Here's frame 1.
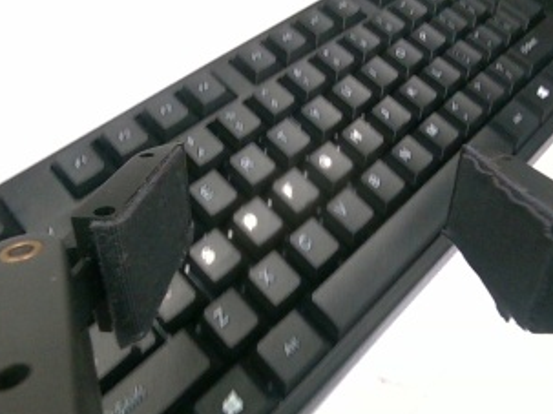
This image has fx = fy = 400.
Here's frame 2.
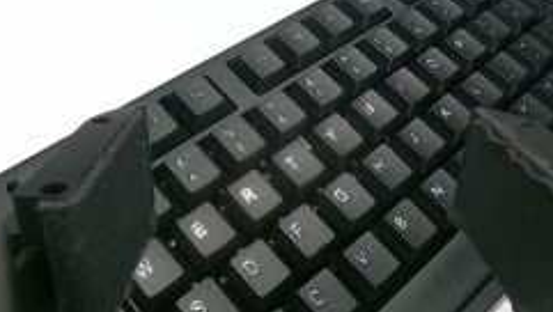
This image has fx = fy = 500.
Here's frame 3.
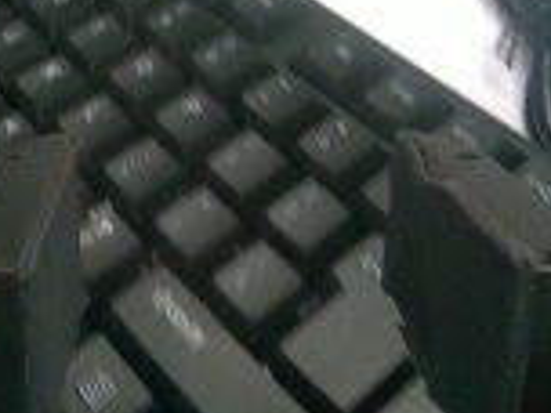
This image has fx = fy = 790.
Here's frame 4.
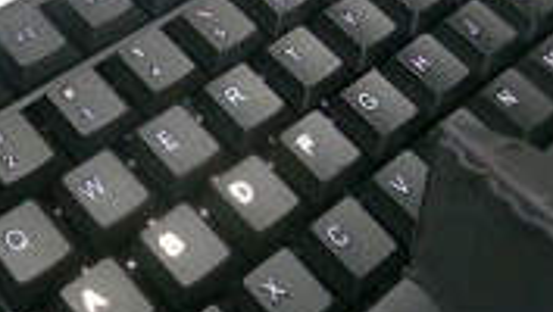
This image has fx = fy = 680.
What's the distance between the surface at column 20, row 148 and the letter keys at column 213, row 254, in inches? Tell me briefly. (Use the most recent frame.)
approx 1.8 inches

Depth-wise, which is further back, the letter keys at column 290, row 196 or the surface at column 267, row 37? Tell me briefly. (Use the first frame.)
My answer is the surface at column 267, row 37.

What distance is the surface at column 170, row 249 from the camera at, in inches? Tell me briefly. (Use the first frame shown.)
The depth is 3.9 inches.

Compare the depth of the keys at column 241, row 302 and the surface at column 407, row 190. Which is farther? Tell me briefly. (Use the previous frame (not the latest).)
That would be the keys at column 241, row 302.

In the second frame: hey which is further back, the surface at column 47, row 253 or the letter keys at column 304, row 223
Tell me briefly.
Farther: the letter keys at column 304, row 223

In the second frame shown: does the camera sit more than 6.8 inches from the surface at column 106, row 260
nope

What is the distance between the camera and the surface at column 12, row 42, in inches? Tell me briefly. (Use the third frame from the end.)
It's 7.9 inches away.

